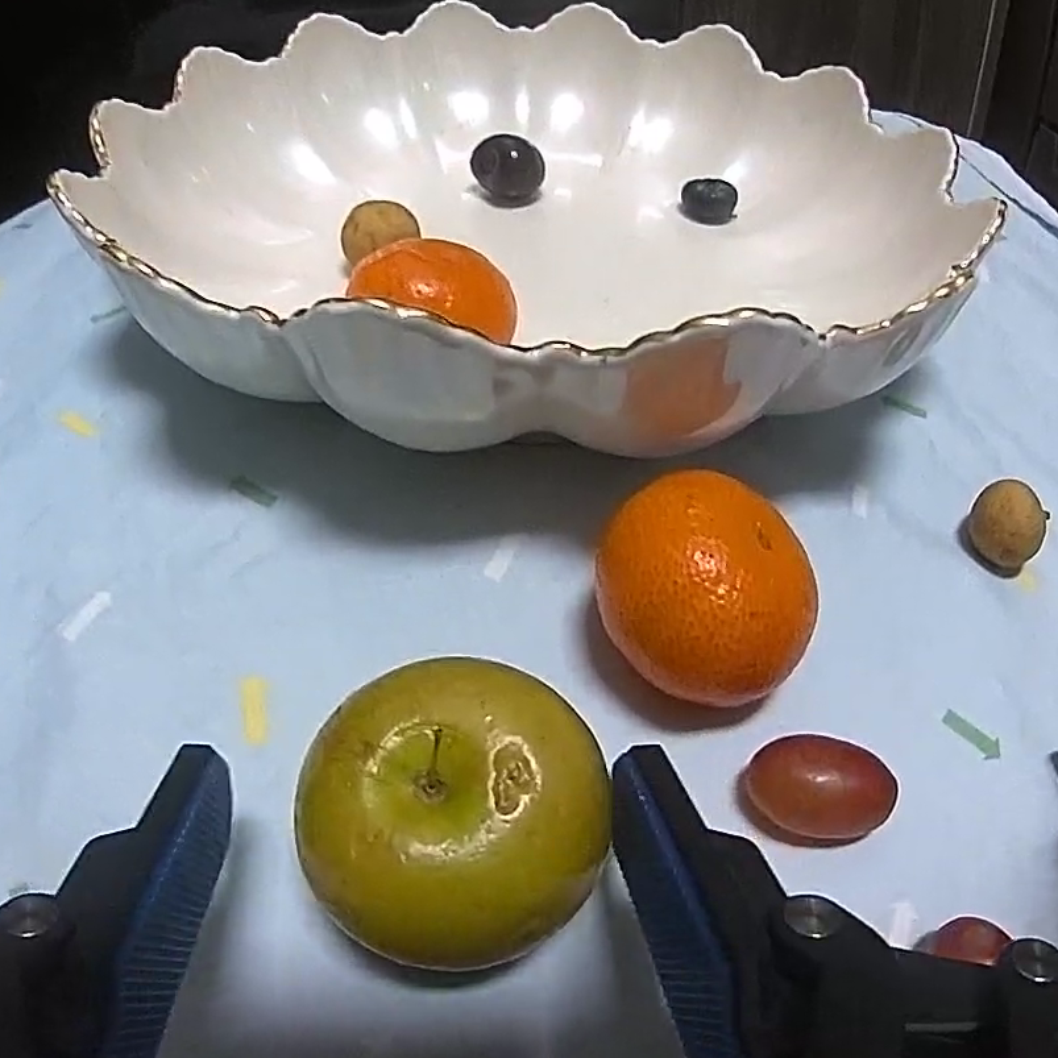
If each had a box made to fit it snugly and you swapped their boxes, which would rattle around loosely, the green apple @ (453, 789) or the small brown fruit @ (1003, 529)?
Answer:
The small brown fruit
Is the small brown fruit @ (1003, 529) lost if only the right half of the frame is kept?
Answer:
No
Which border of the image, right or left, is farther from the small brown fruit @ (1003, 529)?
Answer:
Left
